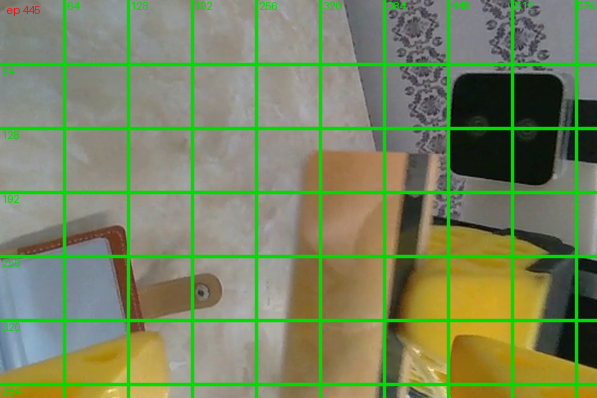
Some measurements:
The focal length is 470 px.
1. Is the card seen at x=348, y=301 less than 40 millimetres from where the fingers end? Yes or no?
Yes.
